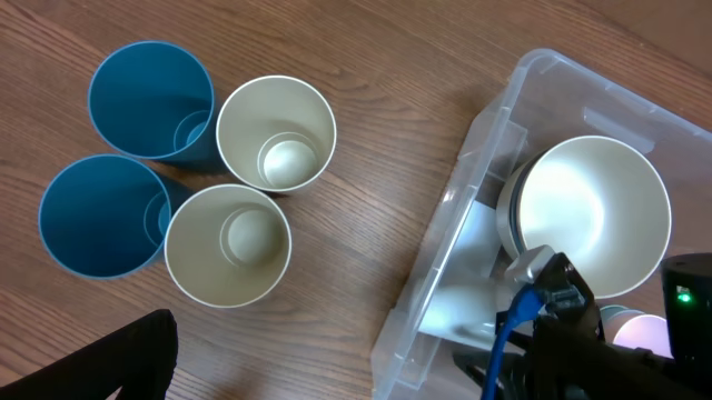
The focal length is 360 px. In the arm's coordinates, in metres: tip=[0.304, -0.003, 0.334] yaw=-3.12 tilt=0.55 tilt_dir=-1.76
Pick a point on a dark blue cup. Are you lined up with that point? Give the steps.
Dark blue cup: at (151, 93)
Spot straight below the gripper: (318, 252)
Offset right in the image ≈ -0.159 m
Offset up in the image ≈ 0.149 m
Image right, in the arm's axes = (cos(yaw), sin(yaw)) = (cos(-3.12), sin(-3.12)) = (-1.000, -0.022)
Image up, in the arm's axes = (-sin(yaw), cos(yaw)) = (0.022, -1.000)
Move = offset right × image right + offset up × image up = -0.159 × (-1.000, -0.022) + 0.149 × (0.022, -1.000) = (0.162, -0.146) m
New position = tip + move = (0.304, -0.003) + (0.162, -0.146) = (0.466, -0.149) m
Distance to move = √(0.162² + (-0.146)²) = 0.218 m
Lined up (within 0.02 m)? 0.218 ≥ 0.02, so no
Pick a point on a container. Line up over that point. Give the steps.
Container: at (560, 103)
Spot straight below the gripper: (318, 252)
Offset right in the image ≈ 0.255 m
Offset up in the image ≈ 0.166 m
Image right, in the arm's axes = (cos(yaw), sin(yaw)) = (cos(-3.12), sin(-3.12)) = (-1.000, -0.022)
Image up, in the arm's axes = (-sin(yaw), cos(yaw)) = (0.022, -1.000)
Move = offset right × image right + offset up × image up = 0.255 × (-1.000, -0.022) + 0.166 × (0.022, -1.000) = (-0.251, -0.172) m
New position = tip + move = (0.304, -0.003) + (-0.251, -0.172) = (0.053, -0.175) m
Distance to move = √((-0.251)² + (-0.172)²) = 0.304 m
Lined up already (within 0.02 m)? 0.304 ≥ 0.02, so no
